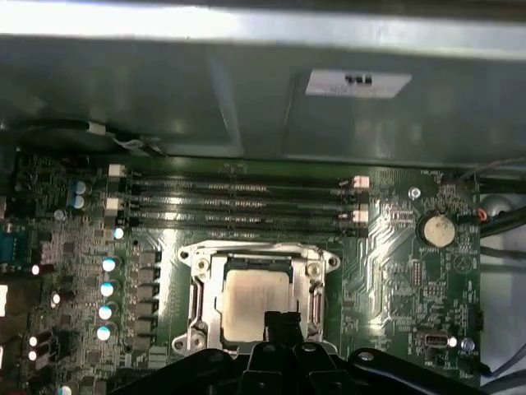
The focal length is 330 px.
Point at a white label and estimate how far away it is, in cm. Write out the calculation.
Location: (325, 82)
Edge pixels: (309, 81), (403, 87)
Size in pixels = √((403 - 309)² + (87 - 81)²) = 94 px
Physical size ≈ 2.9 cm
Depth = focal length × physical size / size in pixels = 330 × 2.9 / 94 = 10.2 cm
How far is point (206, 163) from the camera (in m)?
0.211
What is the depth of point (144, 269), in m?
0.200
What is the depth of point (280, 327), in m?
0.140
